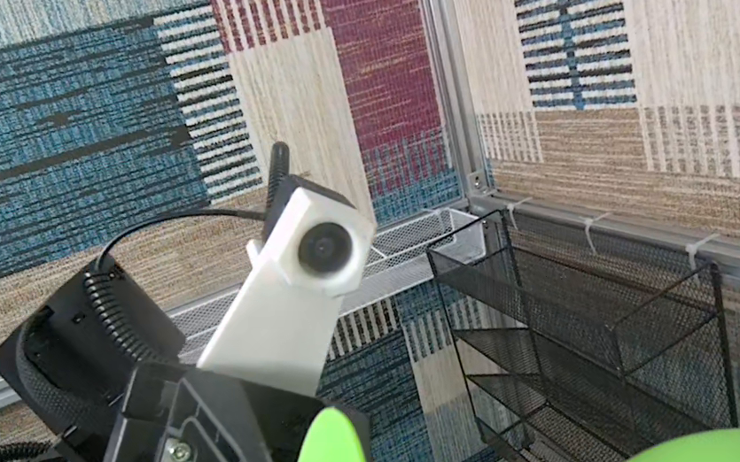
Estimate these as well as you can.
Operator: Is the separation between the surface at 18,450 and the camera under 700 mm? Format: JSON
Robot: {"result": true}
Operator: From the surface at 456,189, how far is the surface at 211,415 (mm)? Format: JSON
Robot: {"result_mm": 730}
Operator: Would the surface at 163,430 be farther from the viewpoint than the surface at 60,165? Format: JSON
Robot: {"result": false}
